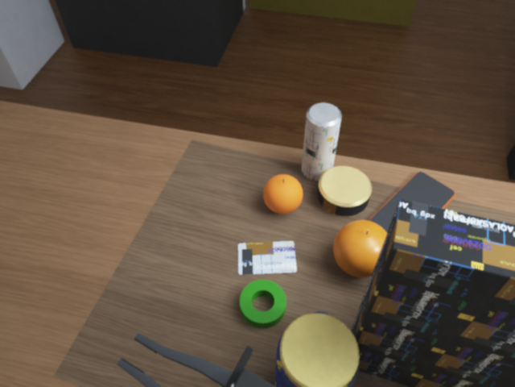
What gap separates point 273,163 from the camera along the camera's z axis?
81.1 centimetres

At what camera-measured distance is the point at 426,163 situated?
5.899ft

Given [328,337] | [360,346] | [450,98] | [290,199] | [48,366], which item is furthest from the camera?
[450,98]

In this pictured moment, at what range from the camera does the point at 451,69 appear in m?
2.163

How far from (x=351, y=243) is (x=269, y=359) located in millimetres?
189

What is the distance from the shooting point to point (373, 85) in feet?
6.897

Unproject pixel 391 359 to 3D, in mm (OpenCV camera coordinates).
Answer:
(155, 192, 527)

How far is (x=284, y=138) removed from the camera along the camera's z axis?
6.224 feet

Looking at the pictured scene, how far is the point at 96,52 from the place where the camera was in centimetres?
229.4

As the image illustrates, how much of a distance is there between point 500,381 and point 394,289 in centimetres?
19.3

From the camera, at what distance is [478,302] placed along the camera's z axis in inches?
15.09

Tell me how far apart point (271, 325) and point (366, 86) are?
1691 mm

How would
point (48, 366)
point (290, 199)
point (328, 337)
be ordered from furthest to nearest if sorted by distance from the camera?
point (290, 199), point (48, 366), point (328, 337)

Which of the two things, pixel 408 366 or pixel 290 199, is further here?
pixel 290 199

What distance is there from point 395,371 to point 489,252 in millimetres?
253

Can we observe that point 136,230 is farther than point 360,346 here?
Yes

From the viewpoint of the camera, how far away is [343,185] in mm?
731

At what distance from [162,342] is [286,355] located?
21.6 cm

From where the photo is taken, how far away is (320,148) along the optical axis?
71.6cm

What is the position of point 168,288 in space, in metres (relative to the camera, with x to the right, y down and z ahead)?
(-0.129, 0.137, 0.662)

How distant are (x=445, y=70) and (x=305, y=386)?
2056 mm

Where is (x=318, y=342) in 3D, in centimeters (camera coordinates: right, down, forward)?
(6.3, 15.5, 47.7)

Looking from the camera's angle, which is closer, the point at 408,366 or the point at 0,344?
the point at 408,366
